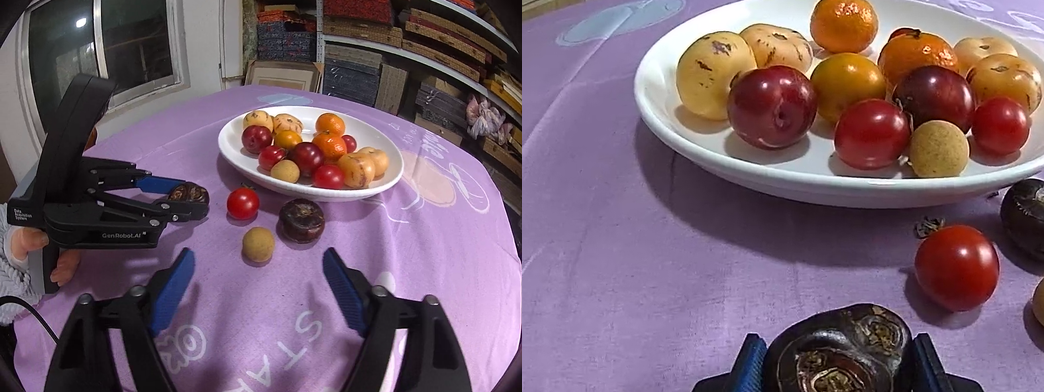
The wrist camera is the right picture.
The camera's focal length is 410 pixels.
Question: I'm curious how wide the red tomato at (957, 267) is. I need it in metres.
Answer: 0.030m

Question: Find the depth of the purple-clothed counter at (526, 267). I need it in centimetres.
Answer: 14.8cm

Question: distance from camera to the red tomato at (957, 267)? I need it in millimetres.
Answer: 134mm

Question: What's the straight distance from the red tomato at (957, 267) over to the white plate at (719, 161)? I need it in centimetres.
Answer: 9.1cm

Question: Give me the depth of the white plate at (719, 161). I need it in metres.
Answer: 0.140m

